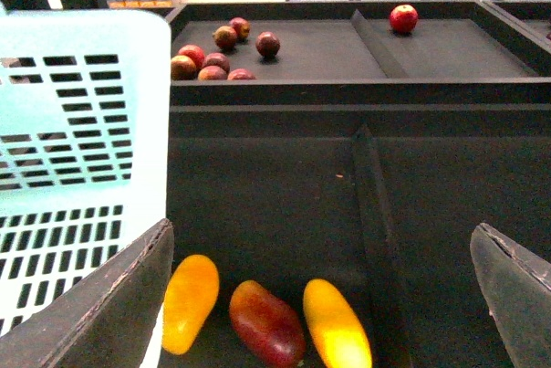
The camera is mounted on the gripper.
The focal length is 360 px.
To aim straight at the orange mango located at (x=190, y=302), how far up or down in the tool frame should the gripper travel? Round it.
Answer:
down: 12 inches
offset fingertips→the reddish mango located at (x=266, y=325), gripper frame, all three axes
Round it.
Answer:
left: 2 inches, down: 12 inches, forward: 7 inches
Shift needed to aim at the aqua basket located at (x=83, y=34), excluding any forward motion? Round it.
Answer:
left: 7 inches, up: 0 inches
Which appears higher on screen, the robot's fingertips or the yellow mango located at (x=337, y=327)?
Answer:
the robot's fingertips
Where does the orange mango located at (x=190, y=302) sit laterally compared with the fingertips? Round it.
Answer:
left: 5 inches
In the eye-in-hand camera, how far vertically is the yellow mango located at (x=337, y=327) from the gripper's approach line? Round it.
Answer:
down: 12 inches
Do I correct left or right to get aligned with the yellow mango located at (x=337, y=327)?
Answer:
right
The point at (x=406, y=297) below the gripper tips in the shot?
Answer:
yes
